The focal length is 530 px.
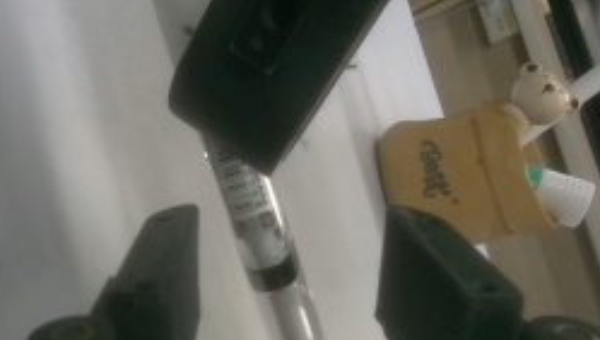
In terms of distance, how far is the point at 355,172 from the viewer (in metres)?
0.292

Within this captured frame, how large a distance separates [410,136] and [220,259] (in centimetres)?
17.2

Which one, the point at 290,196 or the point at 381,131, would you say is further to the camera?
the point at 381,131

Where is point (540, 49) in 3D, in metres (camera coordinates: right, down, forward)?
(0.627, -0.313, 1.478)

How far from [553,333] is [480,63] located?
5.856 ft

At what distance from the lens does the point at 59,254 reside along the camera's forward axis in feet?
0.390

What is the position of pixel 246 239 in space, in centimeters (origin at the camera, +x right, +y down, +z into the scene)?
(-1.1, 1.4, 10.5)

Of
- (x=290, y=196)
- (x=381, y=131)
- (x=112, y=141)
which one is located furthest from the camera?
(x=381, y=131)

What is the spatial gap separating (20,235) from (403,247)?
83mm

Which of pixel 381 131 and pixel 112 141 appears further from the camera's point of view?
pixel 381 131

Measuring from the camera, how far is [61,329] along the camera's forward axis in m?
0.061

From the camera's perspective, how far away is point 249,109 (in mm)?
89

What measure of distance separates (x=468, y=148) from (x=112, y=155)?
0.667 feet

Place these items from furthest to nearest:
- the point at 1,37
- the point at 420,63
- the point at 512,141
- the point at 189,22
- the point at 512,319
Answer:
the point at 420,63 → the point at 512,141 → the point at 1,37 → the point at 189,22 → the point at 512,319

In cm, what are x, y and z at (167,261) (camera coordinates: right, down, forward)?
(-2.0, 1.4, 7.6)

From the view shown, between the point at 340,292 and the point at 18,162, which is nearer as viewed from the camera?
the point at 18,162

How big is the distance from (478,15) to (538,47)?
0.296 m

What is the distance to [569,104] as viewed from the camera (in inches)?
11.45

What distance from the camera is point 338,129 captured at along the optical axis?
291 mm

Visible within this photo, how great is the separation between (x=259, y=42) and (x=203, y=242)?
9.4 centimetres

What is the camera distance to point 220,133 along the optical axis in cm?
9.1

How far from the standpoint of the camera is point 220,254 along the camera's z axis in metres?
0.171

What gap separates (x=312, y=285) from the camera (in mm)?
213
